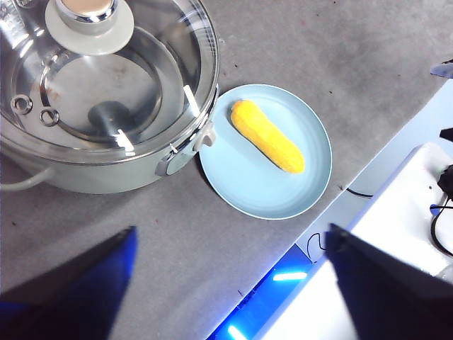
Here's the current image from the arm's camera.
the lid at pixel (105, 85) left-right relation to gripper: left
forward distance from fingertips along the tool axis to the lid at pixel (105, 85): 25.4 centimeters
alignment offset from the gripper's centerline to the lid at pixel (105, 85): left 14.0 centimeters, then up 3.5 centimeters
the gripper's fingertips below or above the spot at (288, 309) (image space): above
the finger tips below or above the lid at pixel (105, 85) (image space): below
